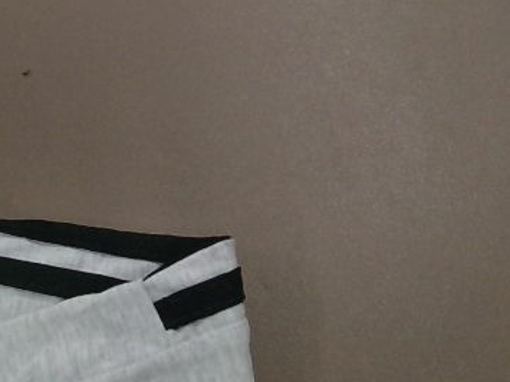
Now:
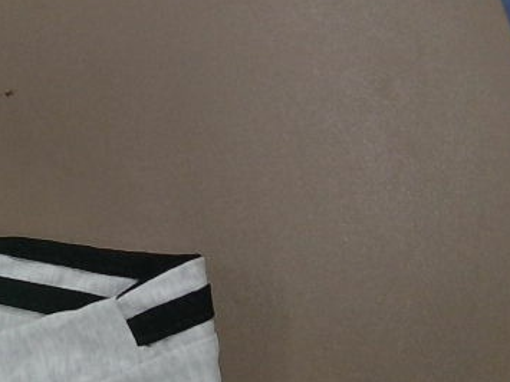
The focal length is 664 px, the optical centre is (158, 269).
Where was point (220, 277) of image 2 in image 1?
[248, 262]
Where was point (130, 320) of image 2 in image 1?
[157, 303]
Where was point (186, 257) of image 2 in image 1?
[214, 239]
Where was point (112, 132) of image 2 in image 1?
[134, 113]
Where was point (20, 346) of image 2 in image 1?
[39, 332]
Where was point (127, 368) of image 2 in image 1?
[153, 353]
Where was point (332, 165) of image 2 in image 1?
[365, 147]
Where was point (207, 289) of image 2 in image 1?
[238, 271]
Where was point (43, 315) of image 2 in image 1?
[63, 299]
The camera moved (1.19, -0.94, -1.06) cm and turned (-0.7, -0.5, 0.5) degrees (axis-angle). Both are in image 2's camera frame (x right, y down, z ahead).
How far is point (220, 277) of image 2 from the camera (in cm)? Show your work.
Same point in image 1: (248, 262)
Lens distortion: small
With the camera's turn undone = (248, 262) rotated by (0.7, 0.5, -0.5) degrees = (254, 253)
Parallax in x = 254 - 220 = 34 px
Pixels from centre = 254 - 158 = 96 px
Depth = (focal length × move right - pixels from centre × move ahead) / parallax = (664 × 1.19 - 96 × (-1.06)) / 34 = (790.16 - (-101.76)) / 34 = 891.92 / 34 = 26.2 cm
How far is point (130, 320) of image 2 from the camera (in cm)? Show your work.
Same point in image 1: (157, 303)
Lens distortion: small
With the camera's turn undone = (157, 303) rotated by (0.7, 0.5, -0.5) degrees = (163, 295)
Parallax in x = 163 - 130 = 33 px
Pixels from centre = 163 - 158 = 5 px
Depth = (focal length × move right - pixels from centre × move ahead) / parallax = (664 × 1.19 - 5 × (-1.06)) / 33 = (790.16 - (-5.3)) / 33 = 795.46 / 33 = 24.1 cm
